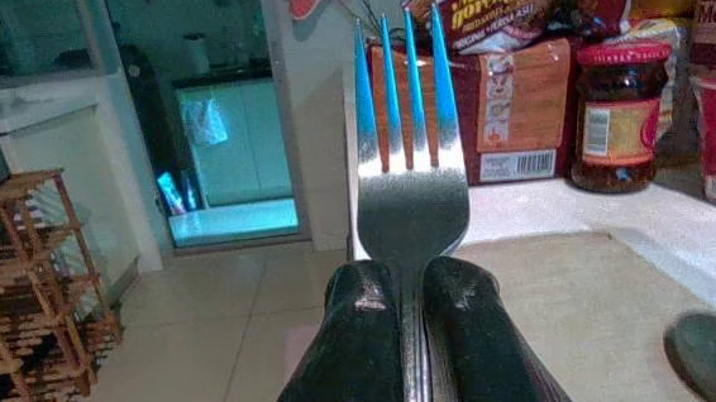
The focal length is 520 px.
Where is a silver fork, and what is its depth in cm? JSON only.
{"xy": [411, 209], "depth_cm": 11.8}
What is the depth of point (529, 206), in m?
0.40
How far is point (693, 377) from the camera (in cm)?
19.8
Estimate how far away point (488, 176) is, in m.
0.44
